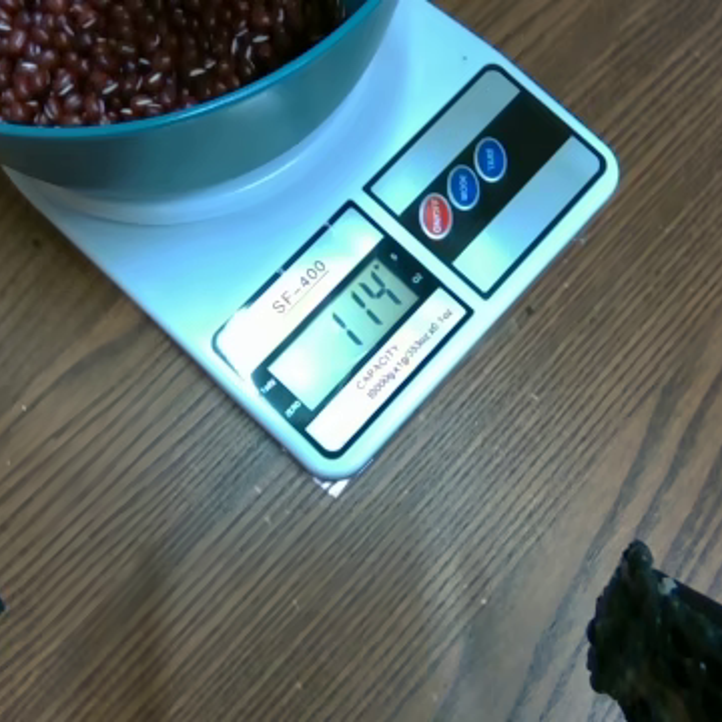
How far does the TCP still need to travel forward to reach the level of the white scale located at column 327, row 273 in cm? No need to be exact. 13 cm.
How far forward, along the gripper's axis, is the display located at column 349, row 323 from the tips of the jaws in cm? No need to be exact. 13 cm.
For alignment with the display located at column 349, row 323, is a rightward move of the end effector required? Yes.
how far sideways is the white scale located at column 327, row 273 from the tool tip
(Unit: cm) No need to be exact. 1 cm to the right.
